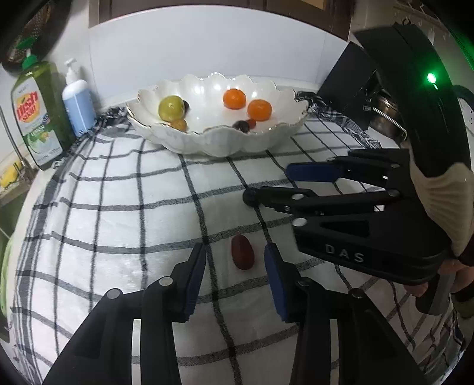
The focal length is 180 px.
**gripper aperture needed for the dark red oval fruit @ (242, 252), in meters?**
0.018 m.

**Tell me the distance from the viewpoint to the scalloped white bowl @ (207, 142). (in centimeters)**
18.1 cm.

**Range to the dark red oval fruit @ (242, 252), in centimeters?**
14.7 cm.

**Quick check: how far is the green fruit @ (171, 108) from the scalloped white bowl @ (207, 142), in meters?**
0.150 m.

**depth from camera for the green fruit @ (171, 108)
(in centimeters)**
26.5 cm.

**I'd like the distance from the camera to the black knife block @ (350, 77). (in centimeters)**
30.4 cm.

